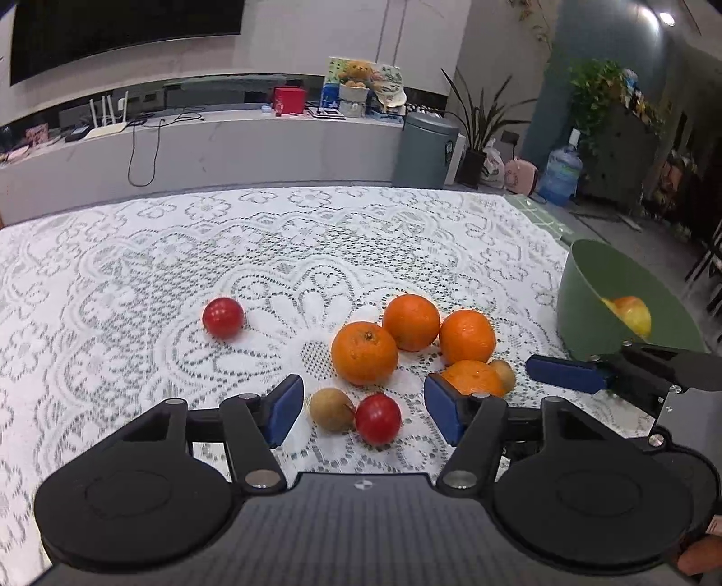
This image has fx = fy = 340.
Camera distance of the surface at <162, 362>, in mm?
The surface at <162, 362> sits about 212mm away.
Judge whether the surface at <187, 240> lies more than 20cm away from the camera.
yes
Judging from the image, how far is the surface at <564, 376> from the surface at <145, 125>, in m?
Approximately 1.601m.
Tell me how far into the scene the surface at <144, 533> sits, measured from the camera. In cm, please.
3.9cm, roughly.
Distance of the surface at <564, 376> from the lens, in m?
Maybe 0.170m.
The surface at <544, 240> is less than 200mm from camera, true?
no
